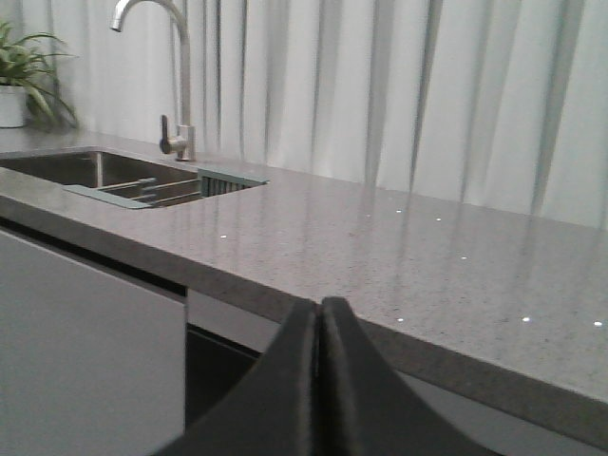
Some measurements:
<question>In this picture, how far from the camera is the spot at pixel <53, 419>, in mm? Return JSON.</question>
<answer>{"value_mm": 854}</answer>
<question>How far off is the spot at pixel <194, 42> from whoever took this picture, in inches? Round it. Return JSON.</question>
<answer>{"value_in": 52}</answer>
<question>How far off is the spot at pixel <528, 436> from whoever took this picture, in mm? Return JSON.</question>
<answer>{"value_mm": 411}</answer>
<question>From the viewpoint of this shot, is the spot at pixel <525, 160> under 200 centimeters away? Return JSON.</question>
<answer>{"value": true}</answer>
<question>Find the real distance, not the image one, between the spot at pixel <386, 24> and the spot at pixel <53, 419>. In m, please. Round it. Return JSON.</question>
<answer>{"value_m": 1.04}</answer>
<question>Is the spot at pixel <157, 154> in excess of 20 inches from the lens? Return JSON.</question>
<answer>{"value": true}</answer>
